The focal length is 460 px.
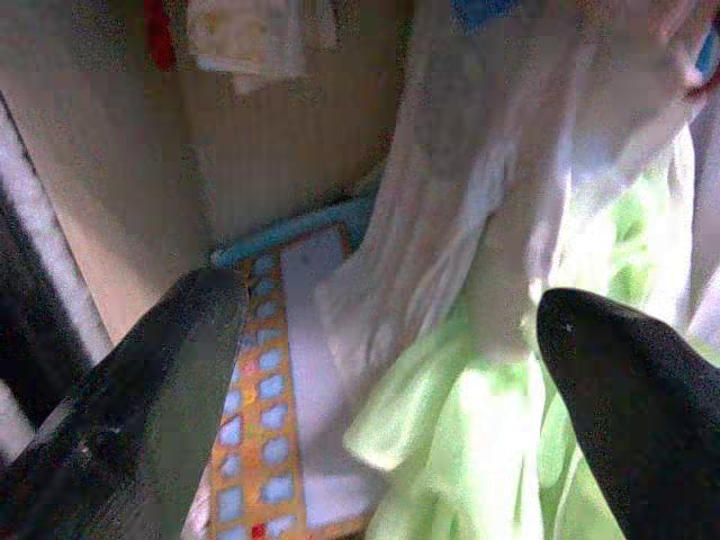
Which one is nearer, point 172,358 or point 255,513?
point 172,358

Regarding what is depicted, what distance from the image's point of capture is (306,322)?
54.8 cm

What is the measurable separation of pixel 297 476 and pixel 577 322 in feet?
1.36

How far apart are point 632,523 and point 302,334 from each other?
48.4 cm

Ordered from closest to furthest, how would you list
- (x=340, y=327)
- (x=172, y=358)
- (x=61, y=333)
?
1. (x=172, y=358)
2. (x=61, y=333)
3. (x=340, y=327)

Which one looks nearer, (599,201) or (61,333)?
(61,333)

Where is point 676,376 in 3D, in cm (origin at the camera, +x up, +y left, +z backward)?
(-1.5, -4.4, -6.3)

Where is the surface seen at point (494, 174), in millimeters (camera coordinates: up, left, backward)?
(60, -84, -293)

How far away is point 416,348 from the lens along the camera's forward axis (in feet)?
1.19

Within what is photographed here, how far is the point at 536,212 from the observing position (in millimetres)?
266

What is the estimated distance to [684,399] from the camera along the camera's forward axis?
6.0cm

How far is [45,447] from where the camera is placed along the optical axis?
0.06m

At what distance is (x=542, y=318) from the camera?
0.340ft

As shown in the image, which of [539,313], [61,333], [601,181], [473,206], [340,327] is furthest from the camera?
[340,327]

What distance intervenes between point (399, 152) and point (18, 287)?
366 mm

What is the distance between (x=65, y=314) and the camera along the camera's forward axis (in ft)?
0.47

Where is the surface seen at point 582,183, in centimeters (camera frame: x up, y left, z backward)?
(4.6, -11.9, -24.8)

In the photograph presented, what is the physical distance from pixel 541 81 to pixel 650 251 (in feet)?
0.38

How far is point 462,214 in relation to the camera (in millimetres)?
322

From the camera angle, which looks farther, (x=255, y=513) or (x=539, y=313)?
(x=255, y=513)

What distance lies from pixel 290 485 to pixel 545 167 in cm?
36.4

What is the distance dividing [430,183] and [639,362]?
325mm

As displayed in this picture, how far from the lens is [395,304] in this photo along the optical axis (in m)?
0.44
